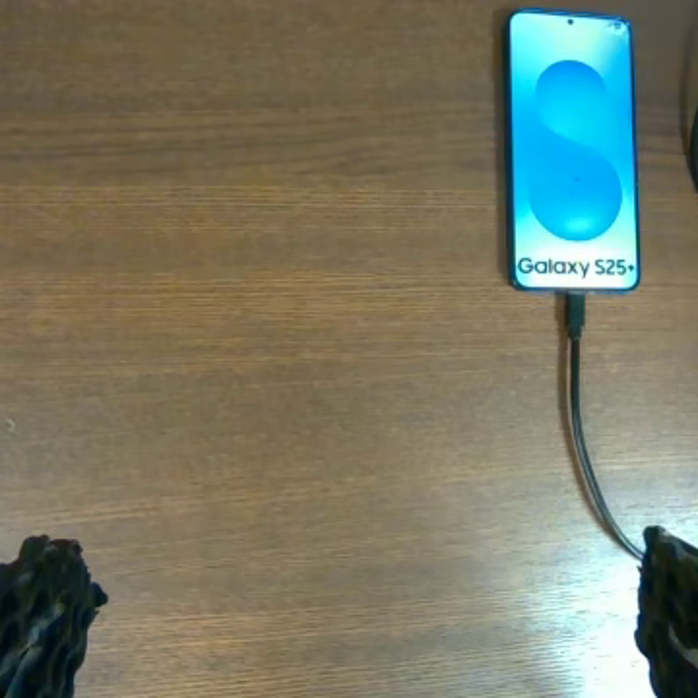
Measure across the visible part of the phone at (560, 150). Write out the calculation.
Physical size ≈ 7.4 cm
Edge pixels: (506, 152), (634, 149)
Size in pixels = sqrt((634 - 506)^2 + (152 - 149)^2) = 128 px
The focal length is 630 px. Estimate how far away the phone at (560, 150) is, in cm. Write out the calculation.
Depth = focal length * physical size / size in pixels = 630 * 7.4 / 128 = 36.4 cm
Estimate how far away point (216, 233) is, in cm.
32.1
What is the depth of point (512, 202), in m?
0.34
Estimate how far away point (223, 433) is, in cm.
31.6
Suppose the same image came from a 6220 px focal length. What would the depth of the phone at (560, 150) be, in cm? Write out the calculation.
Depth = focal length * physical size / size in pixels = 6220 * 7.4 / 128 = 359.6 cm
